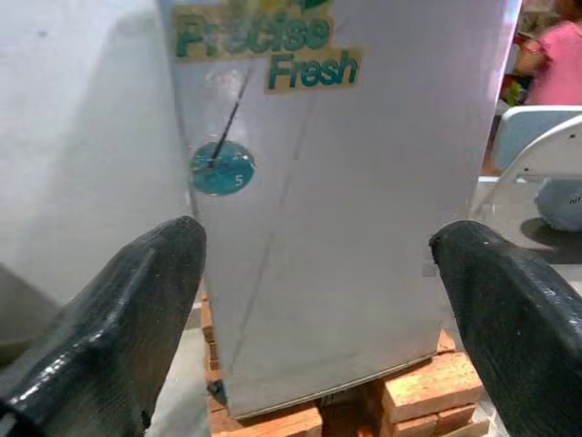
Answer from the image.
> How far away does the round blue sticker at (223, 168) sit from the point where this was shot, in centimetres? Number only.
44.4
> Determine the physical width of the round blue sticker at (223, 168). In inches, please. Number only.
2.9
